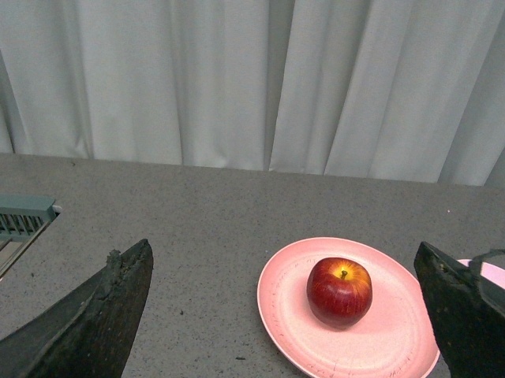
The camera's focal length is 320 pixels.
- Measure the gap from the fingertips to the apple @ (339, 283). In cm, please.
- Around 28.9 cm to the apple @ (339, 283).
- Measure the gap from the fingertips to the plate @ (391, 342). In cm, please.
- Around 35.5 cm to the plate @ (391, 342).
